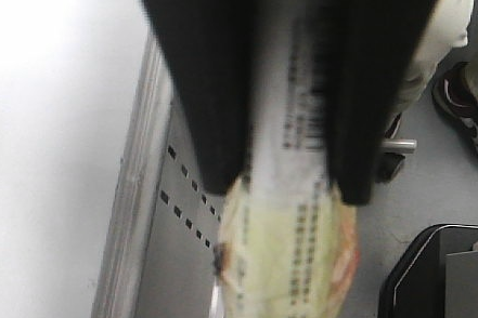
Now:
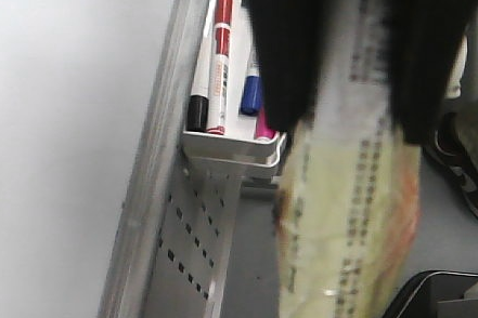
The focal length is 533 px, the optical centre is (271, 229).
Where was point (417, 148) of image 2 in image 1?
moved
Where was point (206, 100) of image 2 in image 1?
hidden
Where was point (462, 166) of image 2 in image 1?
[473, 117]
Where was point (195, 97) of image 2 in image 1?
hidden
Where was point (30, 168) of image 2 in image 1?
[31, 126]
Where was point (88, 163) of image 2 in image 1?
[85, 121]
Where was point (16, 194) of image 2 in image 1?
[19, 151]
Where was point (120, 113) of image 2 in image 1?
[115, 71]
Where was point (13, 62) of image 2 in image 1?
[8, 24]
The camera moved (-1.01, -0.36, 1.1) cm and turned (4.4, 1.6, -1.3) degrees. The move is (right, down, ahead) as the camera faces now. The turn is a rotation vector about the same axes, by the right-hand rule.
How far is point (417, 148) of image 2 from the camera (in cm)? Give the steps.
Same point in image 1: it moved, so can't triangulate
Depth ≈ 9.2 cm
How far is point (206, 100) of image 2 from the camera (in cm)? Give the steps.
Same point in image 1: hidden, so can't triangulate
Depth ≈ 41.6 cm
